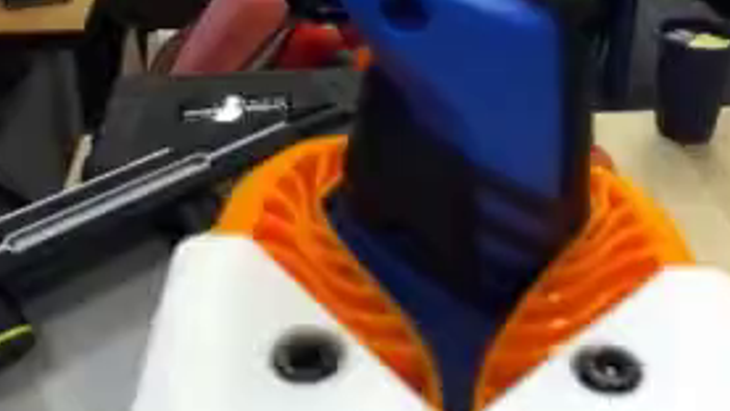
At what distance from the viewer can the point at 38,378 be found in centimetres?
28.4

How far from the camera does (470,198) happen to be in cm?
14.1

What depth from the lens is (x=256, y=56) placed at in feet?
3.73

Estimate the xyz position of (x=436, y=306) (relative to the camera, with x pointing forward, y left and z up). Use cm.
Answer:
(14.8, -1.1, -1.5)

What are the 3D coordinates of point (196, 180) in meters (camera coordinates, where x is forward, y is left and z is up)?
(0.304, 0.052, 0.008)

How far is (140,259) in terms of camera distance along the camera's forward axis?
30.5 cm

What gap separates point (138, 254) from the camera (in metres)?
0.30

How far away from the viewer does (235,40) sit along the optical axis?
3.690 ft

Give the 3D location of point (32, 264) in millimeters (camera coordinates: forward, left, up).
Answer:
(280, 92, -16)

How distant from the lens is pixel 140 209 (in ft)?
0.95

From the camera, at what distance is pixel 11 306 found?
27.8 cm

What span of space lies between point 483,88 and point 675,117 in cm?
81.1

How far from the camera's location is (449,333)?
0.487ft
